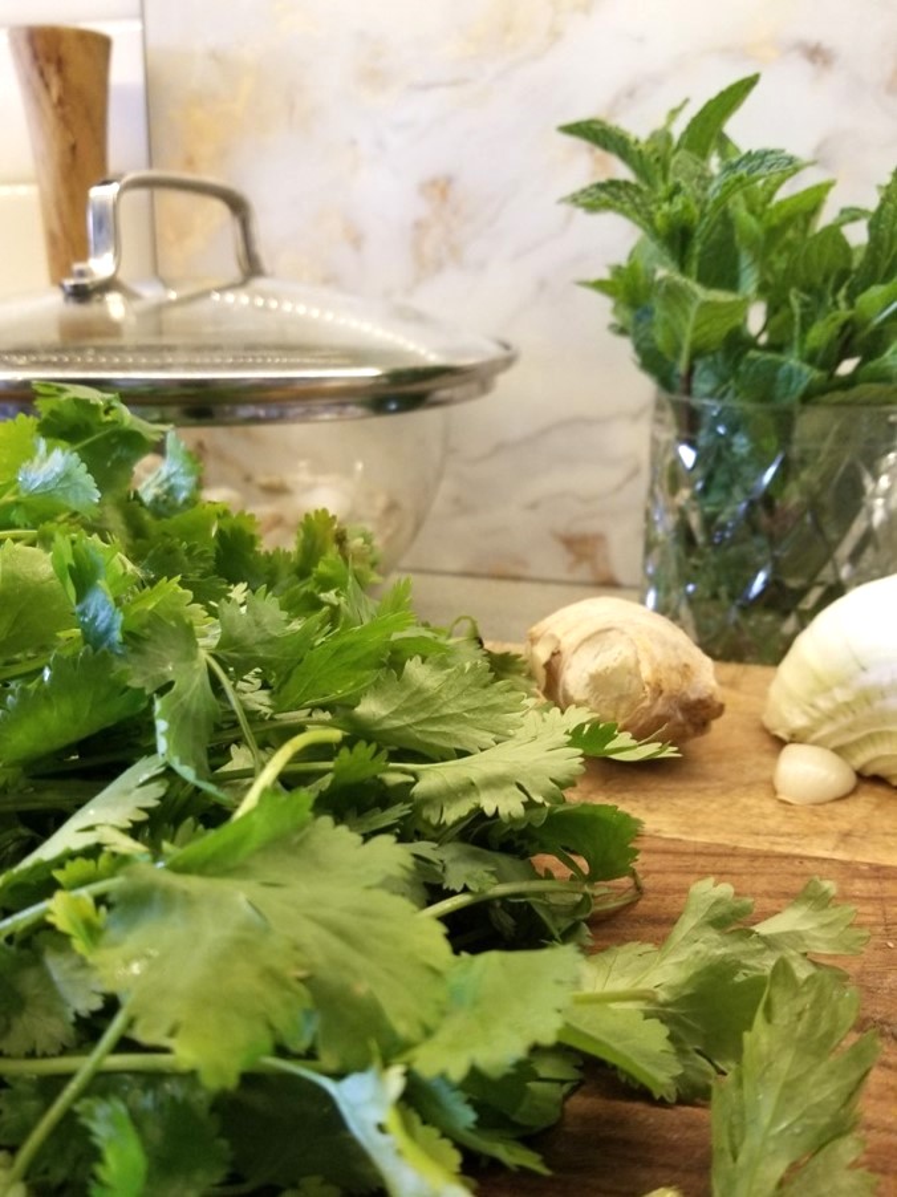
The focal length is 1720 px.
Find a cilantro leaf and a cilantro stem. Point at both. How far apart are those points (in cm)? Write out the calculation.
Cilantro leaf: at (275, 953), depth: about 28.5 cm
Cilantro stem: at (535, 889), depth: about 35.4 cm
Gap in the image plane: about 4.7 cm
Depth gap = 35.4 - 28.5 = 6.9 cm
Straight-line distance = sqrt(gap in the image plane^2 + depth gap^2) = sqrt(4.7^2 + 6.9^2) = 8.3 cm
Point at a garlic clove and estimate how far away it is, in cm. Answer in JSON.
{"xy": [811, 775], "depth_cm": 45.0}
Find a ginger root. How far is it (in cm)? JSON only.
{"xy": [625, 669], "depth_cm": 45.8}
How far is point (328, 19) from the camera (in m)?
0.659
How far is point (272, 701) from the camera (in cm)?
35.5
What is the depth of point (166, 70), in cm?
68.1
